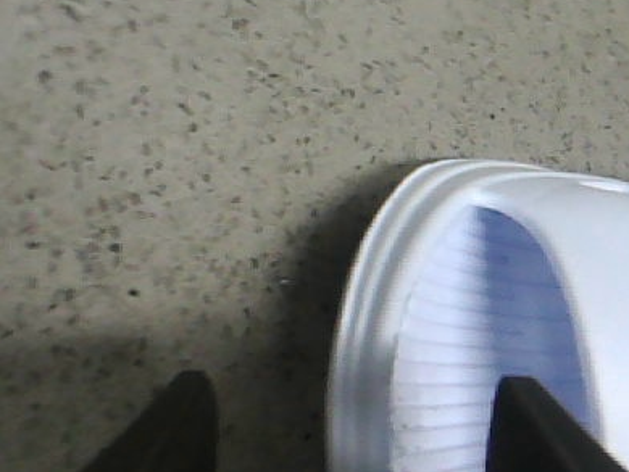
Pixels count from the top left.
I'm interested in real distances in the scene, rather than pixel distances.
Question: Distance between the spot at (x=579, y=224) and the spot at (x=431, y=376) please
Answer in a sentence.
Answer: The vector from the spot at (x=579, y=224) to the spot at (x=431, y=376) has a length of 47 mm.

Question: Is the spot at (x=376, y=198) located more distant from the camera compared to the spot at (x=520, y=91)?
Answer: No

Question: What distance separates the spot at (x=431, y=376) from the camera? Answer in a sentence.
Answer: Relative to the camera, the spot at (x=431, y=376) sits at a depth of 157 mm.

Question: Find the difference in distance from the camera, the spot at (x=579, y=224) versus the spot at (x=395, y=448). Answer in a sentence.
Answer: How much farther the spot at (x=579, y=224) is than the spot at (x=395, y=448) from the camera: 26 mm.

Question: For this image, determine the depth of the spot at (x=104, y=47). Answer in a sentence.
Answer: The range from the camera to the spot at (x=104, y=47) is 157 mm.

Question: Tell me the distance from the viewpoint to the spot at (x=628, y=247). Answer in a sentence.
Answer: The distance between the lens and the spot at (x=628, y=247) is 168 mm.

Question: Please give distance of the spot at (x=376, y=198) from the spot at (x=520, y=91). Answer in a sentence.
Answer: distance from the spot at (x=376, y=198) to the spot at (x=520, y=91) is roughly 66 mm

